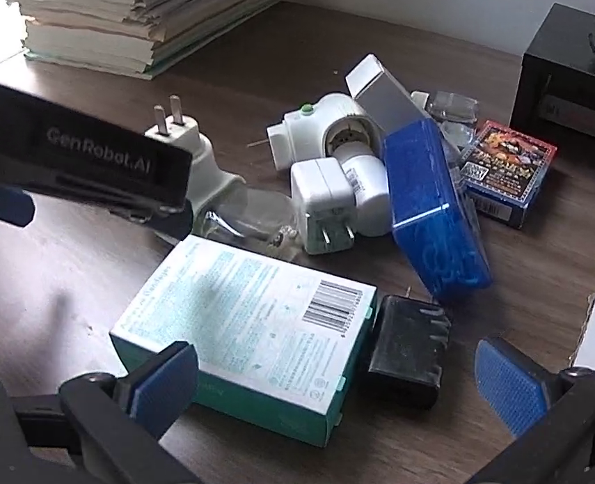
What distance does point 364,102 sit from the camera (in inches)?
11.64

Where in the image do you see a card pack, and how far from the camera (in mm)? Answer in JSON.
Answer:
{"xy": [507, 166], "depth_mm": 320}

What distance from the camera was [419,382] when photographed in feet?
0.669

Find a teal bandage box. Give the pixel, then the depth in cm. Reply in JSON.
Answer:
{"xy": [257, 326], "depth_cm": 21.2}

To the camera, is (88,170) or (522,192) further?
(522,192)

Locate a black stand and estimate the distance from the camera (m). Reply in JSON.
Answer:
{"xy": [577, 83], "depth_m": 0.318}

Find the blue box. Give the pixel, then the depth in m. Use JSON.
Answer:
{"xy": [434, 208], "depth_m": 0.227}

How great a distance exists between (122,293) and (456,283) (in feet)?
0.564

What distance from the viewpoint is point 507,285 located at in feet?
0.879

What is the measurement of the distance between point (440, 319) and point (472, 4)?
0.441 metres

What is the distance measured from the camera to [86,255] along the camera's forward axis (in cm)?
28.8

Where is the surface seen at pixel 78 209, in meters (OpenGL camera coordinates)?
(-0.143, 0.020, -0.319)

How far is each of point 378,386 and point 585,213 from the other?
0.669ft

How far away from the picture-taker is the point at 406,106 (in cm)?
29.6

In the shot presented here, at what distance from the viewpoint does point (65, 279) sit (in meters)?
0.273

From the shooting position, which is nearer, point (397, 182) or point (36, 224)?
point (397, 182)

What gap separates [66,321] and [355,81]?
8.70 inches

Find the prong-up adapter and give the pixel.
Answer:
(187, 145)

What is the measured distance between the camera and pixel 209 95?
0.435 metres

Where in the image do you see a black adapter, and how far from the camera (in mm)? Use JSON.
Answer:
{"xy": [406, 347], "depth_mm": 216}

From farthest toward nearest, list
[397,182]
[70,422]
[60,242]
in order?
[60,242]
[397,182]
[70,422]

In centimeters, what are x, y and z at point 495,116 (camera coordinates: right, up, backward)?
(16.6, 10.5, -40.9)

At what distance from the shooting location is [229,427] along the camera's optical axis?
210mm
